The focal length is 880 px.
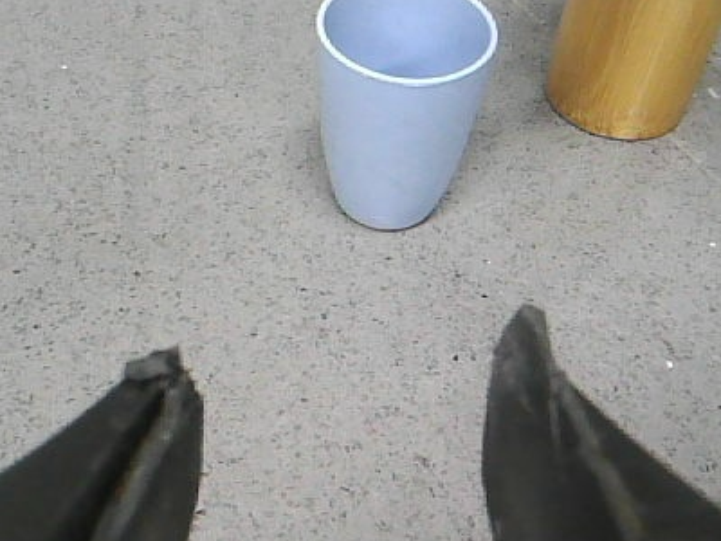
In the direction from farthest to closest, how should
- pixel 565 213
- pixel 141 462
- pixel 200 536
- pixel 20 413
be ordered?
pixel 565 213 > pixel 20 413 > pixel 200 536 > pixel 141 462

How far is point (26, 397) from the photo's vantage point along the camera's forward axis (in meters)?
0.370

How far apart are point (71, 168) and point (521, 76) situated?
26.6 cm

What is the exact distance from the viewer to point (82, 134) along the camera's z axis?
471mm

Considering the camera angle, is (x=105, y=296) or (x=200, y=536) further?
(x=105, y=296)

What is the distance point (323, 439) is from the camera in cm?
36.7

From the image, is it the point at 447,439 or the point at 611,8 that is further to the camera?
the point at 611,8

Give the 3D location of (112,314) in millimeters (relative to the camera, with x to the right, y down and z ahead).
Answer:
(-111, 20, 398)

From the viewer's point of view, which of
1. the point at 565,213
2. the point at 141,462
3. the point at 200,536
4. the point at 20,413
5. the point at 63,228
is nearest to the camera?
the point at 141,462

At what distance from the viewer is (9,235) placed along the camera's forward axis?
0.424 metres

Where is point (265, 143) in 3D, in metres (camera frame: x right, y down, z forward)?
(-0.051, -0.069, 0.476)

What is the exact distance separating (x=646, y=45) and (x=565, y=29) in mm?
51

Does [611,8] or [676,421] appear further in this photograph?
[611,8]

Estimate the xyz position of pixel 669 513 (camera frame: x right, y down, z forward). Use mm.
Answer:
(28, 22, 82)

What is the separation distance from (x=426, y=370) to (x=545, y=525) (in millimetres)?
291

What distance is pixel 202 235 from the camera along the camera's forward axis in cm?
43.2

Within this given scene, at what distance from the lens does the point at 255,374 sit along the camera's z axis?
38.4 centimetres

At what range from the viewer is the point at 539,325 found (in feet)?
0.379

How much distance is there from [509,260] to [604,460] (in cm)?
34.8

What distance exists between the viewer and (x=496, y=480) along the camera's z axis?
11.8cm

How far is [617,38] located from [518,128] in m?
0.074

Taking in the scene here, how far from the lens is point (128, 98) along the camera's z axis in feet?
1.616
